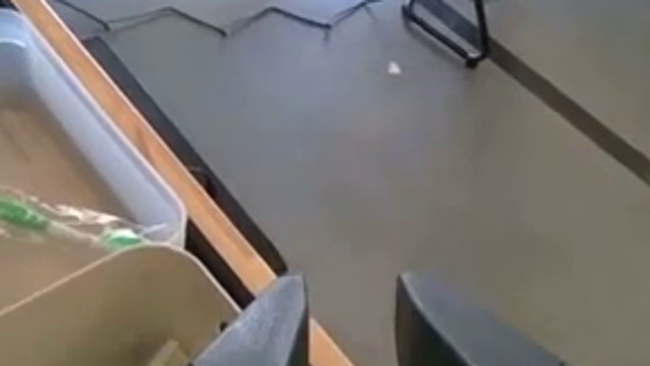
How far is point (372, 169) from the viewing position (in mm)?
1613

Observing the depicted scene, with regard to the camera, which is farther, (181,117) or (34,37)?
(181,117)

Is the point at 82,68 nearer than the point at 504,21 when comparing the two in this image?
Yes

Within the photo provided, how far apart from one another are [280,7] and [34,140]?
159.1cm

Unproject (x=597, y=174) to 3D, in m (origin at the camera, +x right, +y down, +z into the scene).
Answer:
(0.628, -0.022, 1.703)

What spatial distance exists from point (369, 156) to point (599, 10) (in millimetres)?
974

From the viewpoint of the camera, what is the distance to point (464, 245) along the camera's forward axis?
151.7cm

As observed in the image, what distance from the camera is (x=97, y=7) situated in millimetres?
1846

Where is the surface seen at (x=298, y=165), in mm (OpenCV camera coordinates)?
(-60, -40, 1593)

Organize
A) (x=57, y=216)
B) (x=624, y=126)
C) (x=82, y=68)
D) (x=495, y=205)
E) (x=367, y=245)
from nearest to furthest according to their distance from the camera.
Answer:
1. (x=57, y=216)
2. (x=82, y=68)
3. (x=367, y=245)
4. (x=495, y=205)
5. (x=624, y=126)

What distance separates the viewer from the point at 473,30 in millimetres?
1956

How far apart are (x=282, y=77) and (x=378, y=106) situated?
0.804ft

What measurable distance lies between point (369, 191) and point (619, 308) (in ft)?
1.811

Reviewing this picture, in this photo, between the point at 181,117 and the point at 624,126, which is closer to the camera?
the point at 181,117

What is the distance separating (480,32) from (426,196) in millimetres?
504

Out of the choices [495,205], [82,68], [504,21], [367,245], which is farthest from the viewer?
[504,21]

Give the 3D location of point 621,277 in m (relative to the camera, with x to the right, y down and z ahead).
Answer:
(0.611, 0.194, 1.523)

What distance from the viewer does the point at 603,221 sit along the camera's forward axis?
1.615 meters

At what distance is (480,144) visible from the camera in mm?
1712

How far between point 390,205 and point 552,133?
19.34 inches

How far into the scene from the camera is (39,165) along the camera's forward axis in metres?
0.402

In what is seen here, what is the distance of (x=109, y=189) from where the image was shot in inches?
14.84

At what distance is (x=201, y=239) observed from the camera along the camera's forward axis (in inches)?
14.91
